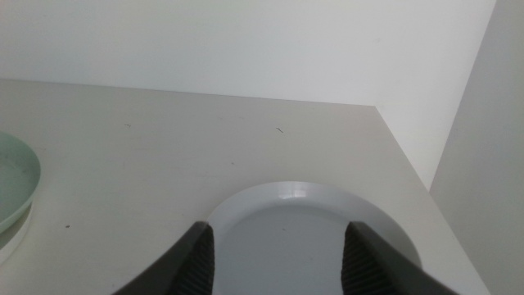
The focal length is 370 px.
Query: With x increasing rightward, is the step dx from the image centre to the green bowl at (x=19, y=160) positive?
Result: no
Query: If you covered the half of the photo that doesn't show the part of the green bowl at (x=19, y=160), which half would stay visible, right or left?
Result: left
